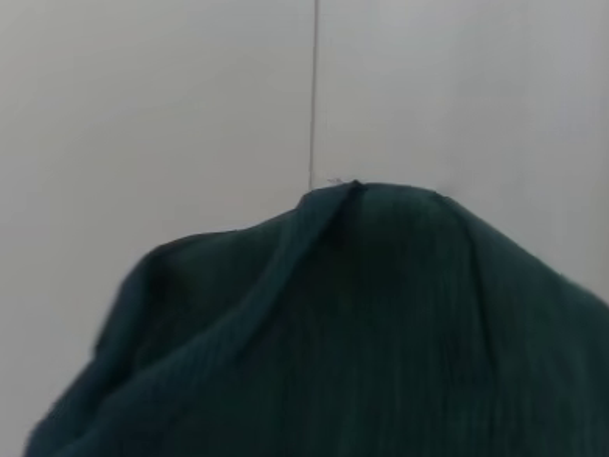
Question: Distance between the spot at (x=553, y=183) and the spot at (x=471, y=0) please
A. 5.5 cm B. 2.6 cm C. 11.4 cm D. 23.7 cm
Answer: D

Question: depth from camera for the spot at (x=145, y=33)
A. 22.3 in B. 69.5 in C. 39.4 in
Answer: A

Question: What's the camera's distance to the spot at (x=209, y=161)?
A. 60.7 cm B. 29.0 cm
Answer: A

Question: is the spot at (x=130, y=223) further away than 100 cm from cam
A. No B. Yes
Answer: A

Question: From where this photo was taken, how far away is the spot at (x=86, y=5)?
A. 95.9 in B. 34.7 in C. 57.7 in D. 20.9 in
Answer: D

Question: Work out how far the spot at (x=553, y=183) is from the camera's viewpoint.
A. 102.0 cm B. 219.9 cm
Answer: A

